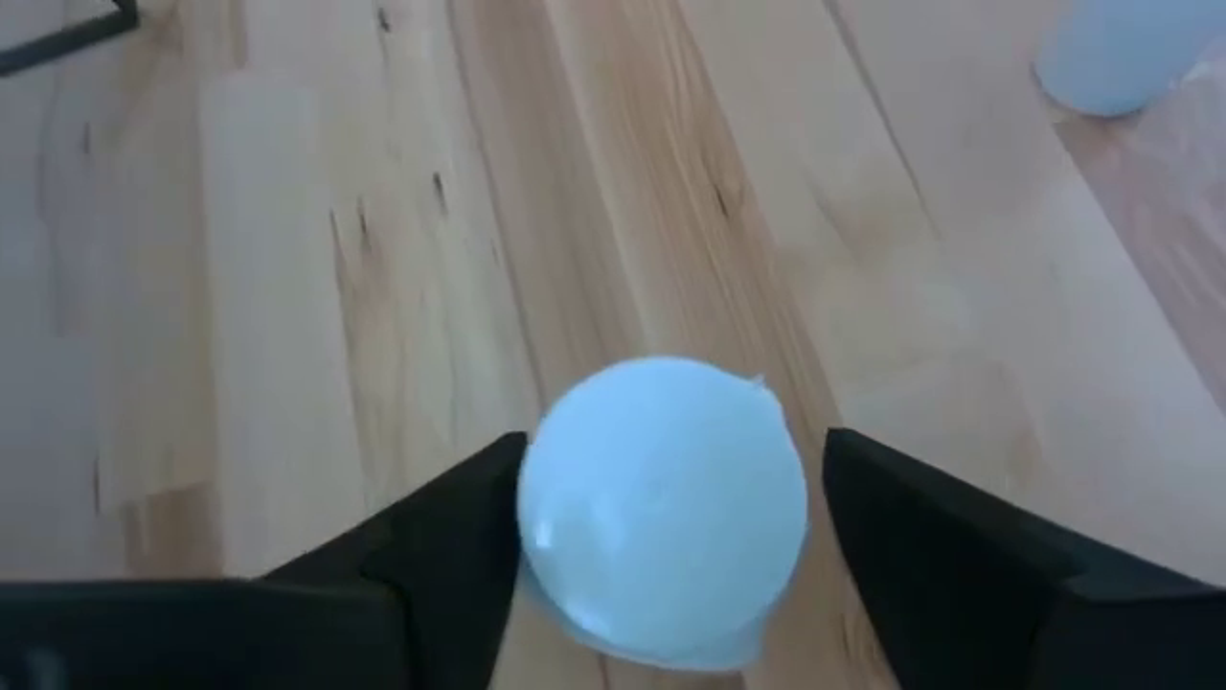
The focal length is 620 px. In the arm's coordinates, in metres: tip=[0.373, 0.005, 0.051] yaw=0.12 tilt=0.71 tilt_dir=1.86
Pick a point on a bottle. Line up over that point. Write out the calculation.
Bottle: pixel (1121, 48)
Where the gripper would land: (676, 460)
Error right in the image: about 0.116 m
Error up in the image: about 0.108 m
Image right, in the arm's axes = (cos(yaw), sin(yaw)) = (cos(0.12), sin(0.12)) = (0.993, 0.120)
Image up, in the arm's axes = (-sin(yaw), cos(yaw)) = (-0.120, 0.993)
Move = error right * image right + error up * image up = 0.116 * (0.993, 0.120) + 0.108 * (-0.120, 0.993) = (0.102, 0.121) m
Target = tip + move = (0.373, 0.005) + (0.102, 0.121) = (0.475, 0.126) m
Length of the move = sqrt(0.102^2 + 0.121^2) = 0.158 m
Already lined up (within 0.02 m)? 0.158 >= 0.02, so no
